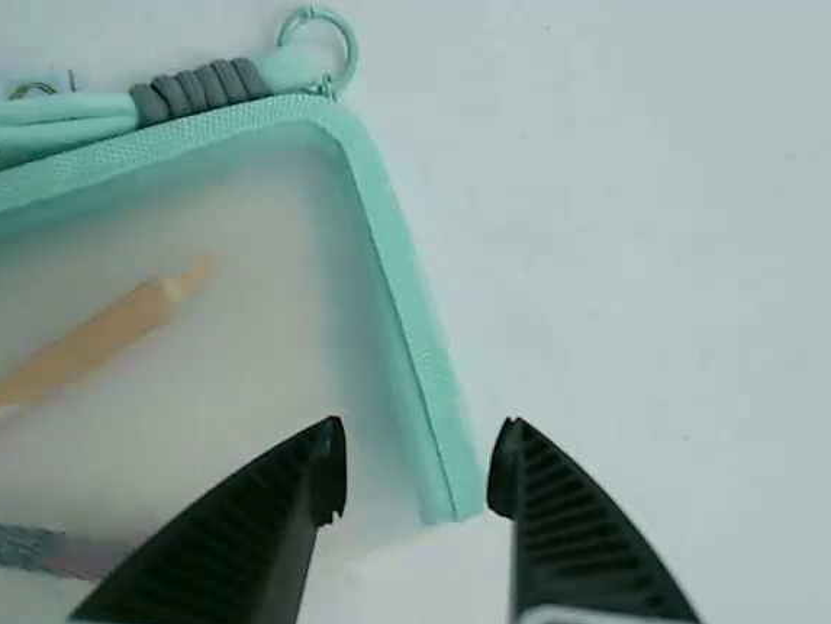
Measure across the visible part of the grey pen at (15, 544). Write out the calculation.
Physical size ≈ 1.2 cm
Endpoints: (12, 567), (18, 526)
Size in the image = √((18 − 12)² + (567 − 526)²) = 41 px
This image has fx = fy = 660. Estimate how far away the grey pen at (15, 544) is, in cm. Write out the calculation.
Depth = focal length × physical size ÷ size in the image = 660 × 1.2 ÷ 41 = 19.3 cm
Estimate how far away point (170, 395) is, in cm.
19.8
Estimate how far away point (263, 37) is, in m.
0.187
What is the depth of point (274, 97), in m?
0.185
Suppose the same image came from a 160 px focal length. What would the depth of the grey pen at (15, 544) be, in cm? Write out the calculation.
Depth = focal length × physical size ÷ size in the image = 160 × 1.2 ÷ 41 = 4.7 cm
